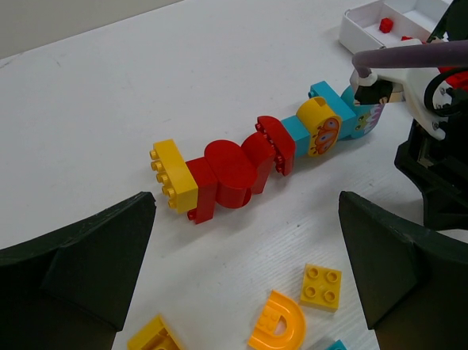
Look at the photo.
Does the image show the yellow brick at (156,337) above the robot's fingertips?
no
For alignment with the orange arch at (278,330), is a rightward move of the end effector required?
yes
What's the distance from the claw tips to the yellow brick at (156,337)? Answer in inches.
6.7
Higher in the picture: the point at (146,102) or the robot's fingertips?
the point at (146,102)
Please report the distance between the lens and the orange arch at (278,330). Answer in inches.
10.1
